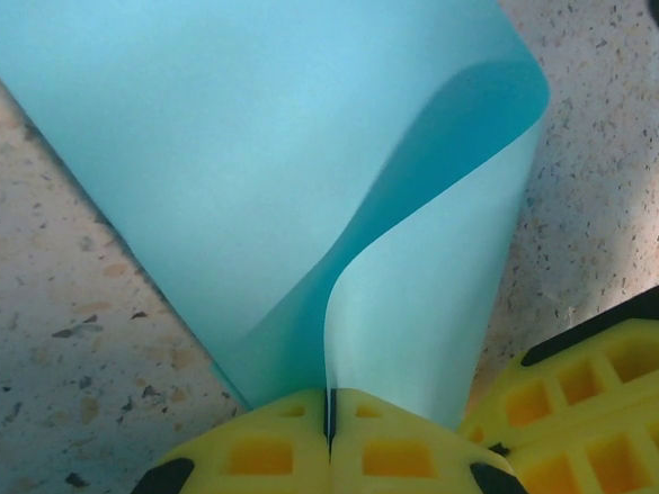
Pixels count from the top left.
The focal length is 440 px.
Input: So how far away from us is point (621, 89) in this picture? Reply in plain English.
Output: Approximately 139 millimetres.
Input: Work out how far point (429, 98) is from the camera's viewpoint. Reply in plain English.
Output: The camera is 99 millimetres from point (429, 98).
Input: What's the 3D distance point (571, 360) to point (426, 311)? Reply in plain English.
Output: Close to 33 millimetres.
